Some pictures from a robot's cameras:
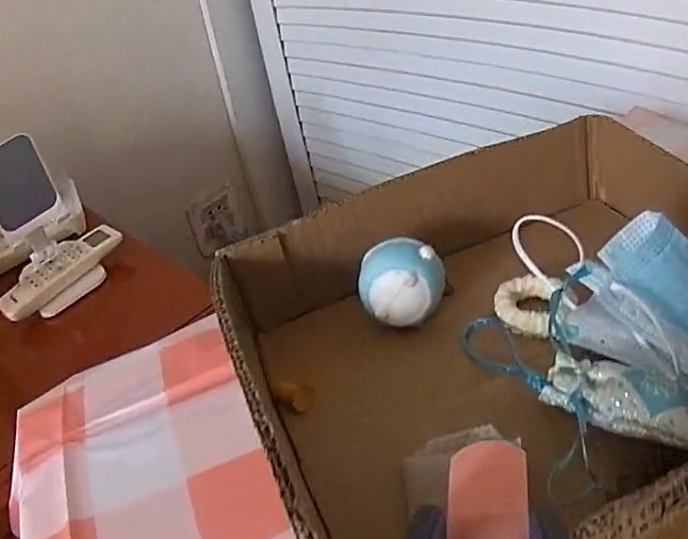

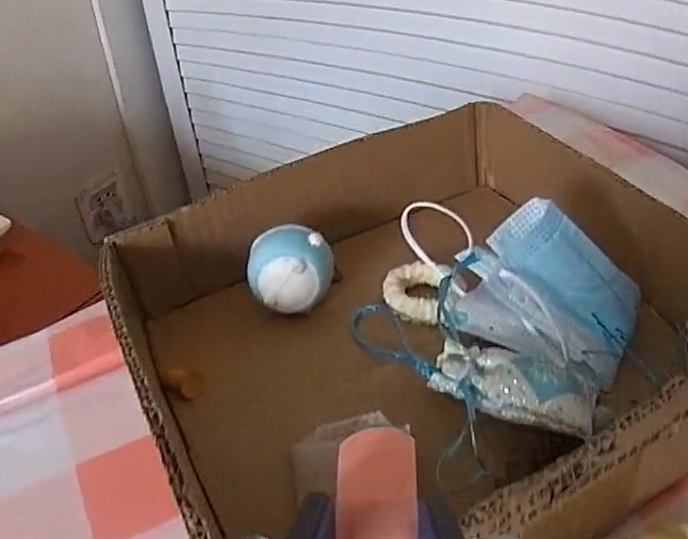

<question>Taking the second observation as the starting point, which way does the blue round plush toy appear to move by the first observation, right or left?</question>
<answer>right</answer>
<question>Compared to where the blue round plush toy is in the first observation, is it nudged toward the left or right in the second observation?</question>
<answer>left</answer>
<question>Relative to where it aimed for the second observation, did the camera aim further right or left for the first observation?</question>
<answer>left</answer>
